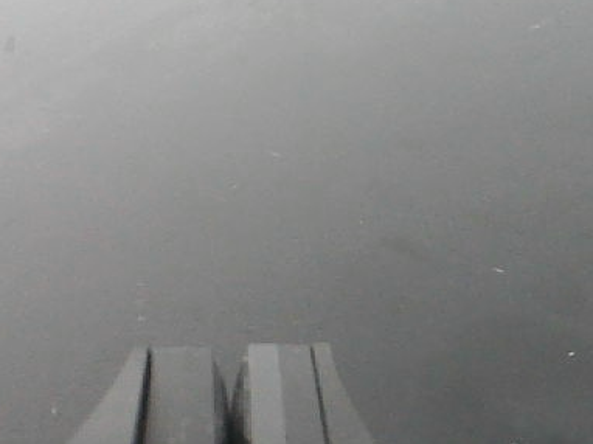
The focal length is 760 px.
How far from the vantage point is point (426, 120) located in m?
0.358

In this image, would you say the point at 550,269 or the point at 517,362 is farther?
the point at 550,269

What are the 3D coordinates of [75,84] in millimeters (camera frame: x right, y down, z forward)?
(-133, -83, 450)

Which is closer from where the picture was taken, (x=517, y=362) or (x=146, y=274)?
(x=517, y=362)

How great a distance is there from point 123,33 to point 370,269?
28.9cm

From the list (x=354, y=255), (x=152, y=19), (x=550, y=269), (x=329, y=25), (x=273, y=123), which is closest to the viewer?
(x=550, y=269)

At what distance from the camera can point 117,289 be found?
0.998ft

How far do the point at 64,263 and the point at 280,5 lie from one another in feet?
0.790

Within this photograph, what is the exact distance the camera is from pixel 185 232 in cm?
32.5

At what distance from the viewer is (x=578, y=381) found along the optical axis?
0.783 ft

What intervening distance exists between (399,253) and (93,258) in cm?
12.9

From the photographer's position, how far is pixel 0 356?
286 mm

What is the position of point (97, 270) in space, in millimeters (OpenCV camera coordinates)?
(-84, 21, 316)

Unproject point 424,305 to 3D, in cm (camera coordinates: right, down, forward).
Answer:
(4.4, 2.9, 27.2)

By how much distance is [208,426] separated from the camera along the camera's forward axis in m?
0.097

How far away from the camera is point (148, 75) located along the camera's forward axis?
17.47 inches

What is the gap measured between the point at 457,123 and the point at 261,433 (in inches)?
10.90

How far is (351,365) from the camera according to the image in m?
0.257

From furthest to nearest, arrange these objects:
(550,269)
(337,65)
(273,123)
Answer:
(337,65)
(273,123)
(550,269)

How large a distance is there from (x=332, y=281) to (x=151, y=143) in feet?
0.475

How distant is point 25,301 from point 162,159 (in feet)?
0.332

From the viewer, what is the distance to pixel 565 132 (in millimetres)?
332

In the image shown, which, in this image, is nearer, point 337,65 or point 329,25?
point 337,65
